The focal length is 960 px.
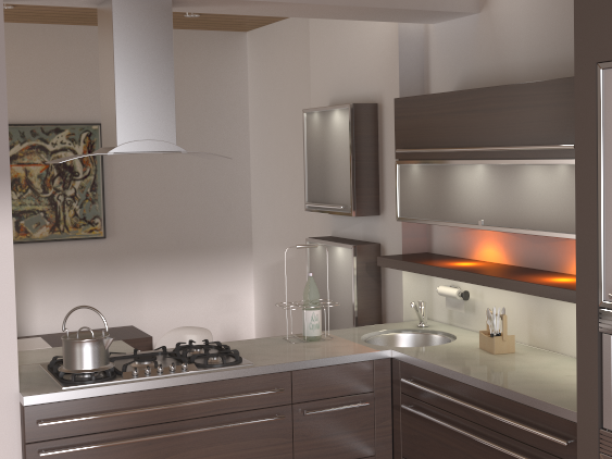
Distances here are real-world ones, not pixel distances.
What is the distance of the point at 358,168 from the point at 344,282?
634mm

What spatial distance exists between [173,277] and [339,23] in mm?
2453

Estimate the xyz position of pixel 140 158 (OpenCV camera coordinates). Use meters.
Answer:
(-1.17, -0.51, 6.86)

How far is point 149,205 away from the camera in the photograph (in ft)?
22.6

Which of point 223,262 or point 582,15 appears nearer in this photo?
point 582,15

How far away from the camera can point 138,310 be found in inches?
272

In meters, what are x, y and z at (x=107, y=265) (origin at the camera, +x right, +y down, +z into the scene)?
(-1.39, 0.25, 6.80)

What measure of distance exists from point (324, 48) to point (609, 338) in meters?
3.13

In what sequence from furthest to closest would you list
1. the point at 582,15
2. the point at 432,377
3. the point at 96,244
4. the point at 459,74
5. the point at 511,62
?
the point at 96,244
the point at 459,74
the point at 511,62
the point at 432,377
the point at 582,15

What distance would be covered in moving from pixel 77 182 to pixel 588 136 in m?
4.40

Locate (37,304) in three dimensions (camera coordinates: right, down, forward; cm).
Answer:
(-182, 50, 661)

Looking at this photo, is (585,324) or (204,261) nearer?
(585,324)

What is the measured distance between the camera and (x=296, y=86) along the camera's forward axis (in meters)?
6.40

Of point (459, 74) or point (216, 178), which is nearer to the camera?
point (459, 74)

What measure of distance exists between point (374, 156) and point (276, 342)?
120 cm

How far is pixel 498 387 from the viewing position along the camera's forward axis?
3.60m

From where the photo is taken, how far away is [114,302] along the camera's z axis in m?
6.84

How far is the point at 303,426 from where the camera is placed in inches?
163

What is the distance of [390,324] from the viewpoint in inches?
194

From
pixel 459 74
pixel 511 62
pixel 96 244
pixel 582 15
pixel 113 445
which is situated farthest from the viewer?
pixel 96 244

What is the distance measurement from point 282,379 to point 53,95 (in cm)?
334

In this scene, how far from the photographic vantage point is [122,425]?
381 centimetres

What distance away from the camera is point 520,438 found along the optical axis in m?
3.50
